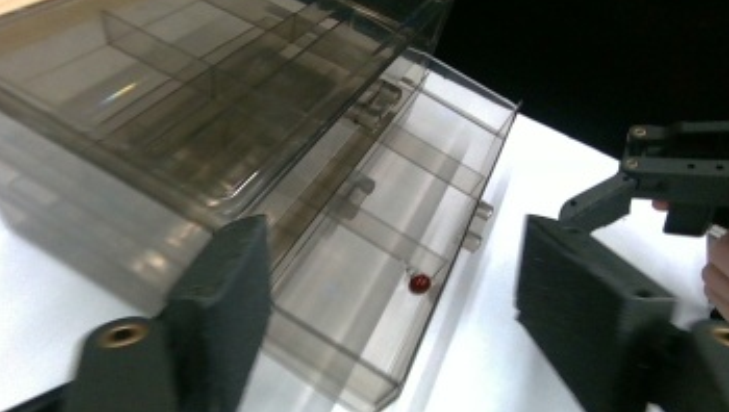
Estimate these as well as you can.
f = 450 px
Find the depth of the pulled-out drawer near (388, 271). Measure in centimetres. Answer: Approximately 26.7 centimetres.
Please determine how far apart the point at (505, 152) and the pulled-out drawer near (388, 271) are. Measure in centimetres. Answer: Looks like 16.2 centimetres.
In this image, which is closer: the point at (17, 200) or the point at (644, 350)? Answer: the point at (644, 350)
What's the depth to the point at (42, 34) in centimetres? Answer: I'd estimate 18.8 centimetres.
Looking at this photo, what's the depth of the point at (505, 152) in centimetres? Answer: Its depth is about 36.6 centimetres.
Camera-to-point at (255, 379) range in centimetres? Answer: It's about 21.0 centimetres away.
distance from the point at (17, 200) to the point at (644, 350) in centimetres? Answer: Around 23.1 centimetres, point to point.
